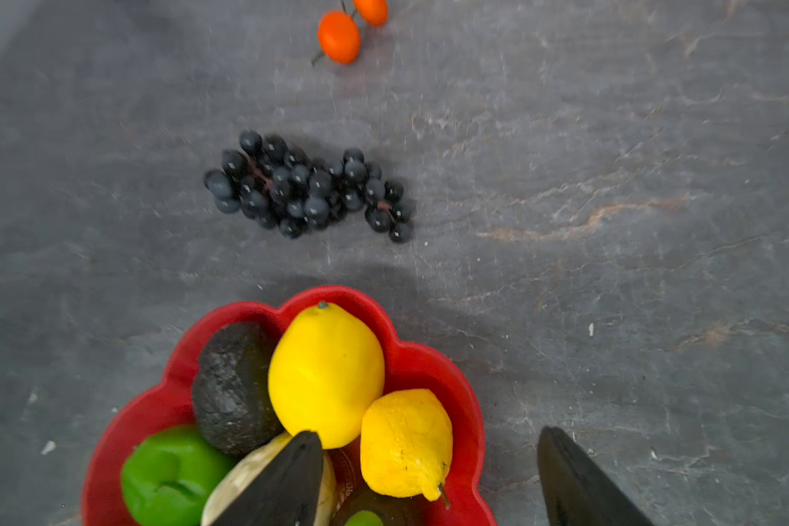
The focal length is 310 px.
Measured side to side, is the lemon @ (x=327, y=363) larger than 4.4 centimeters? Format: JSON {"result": true}
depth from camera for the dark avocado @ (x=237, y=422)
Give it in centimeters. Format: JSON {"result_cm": 18.7}
